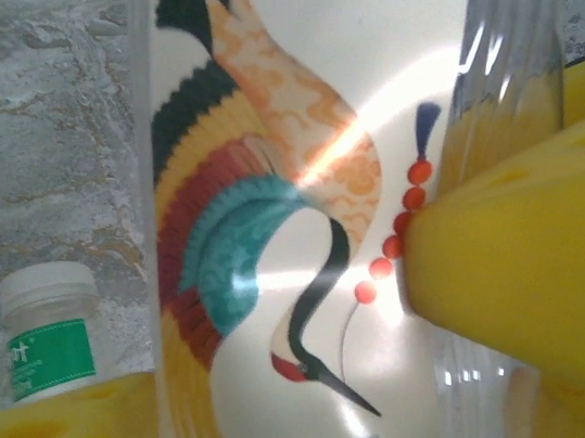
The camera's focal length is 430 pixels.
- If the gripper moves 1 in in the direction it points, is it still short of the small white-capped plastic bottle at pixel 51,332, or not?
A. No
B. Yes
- B.
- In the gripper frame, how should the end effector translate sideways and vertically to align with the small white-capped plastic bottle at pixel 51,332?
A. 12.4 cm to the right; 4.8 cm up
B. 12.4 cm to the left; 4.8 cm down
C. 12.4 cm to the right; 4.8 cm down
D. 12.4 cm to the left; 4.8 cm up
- B.
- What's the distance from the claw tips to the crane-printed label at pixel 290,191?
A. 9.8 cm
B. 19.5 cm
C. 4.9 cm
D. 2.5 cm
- C.
